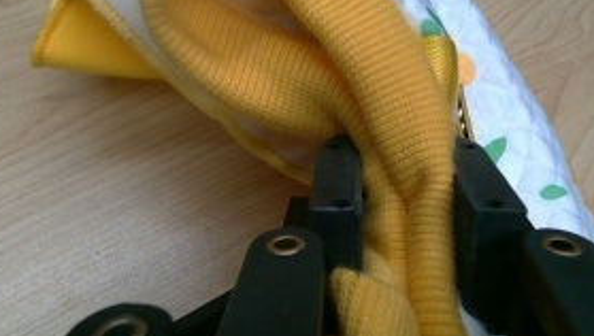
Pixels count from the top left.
The point at <267, 120> and the point at <3, 175>: which is further from the camera?
(A) the point at <267, 120>
(B) the point at <3, 175>
Answer: B
The point at <324, 107> and the point at <352, 243>: which is further from the camera?
(A) the point at <352, 243>
(B) the point at <324, 107>
Answer: B
The point at <592, 283> and the point at <584, 160>: which is further from the camera?
(A) the point at <592, 283>
(B) the point at <584, 160>
Answer: B
Tell me the distance from the camera to the point at <109, 60>.
(A) 69.9 cm
(B) 33.6 cm
(C) 16.1 cm
Answer: C
